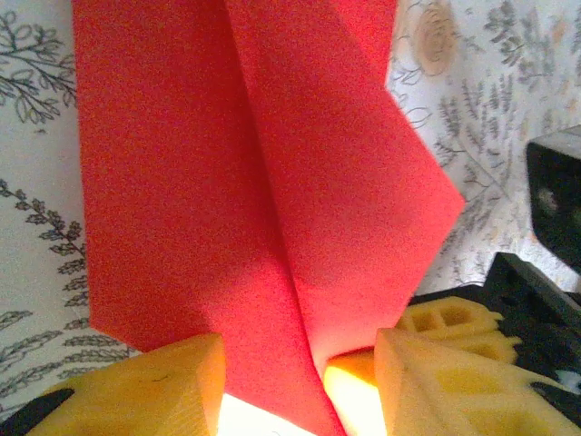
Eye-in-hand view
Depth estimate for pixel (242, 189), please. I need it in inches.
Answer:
3.8 inches.
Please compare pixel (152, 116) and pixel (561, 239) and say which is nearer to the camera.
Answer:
Pixel (152, 116).
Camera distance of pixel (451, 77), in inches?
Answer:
6.1 inches.
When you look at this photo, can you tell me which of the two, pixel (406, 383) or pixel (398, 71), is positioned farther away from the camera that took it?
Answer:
Pixel (398, 71).
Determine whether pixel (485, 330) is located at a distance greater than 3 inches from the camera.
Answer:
Yes.
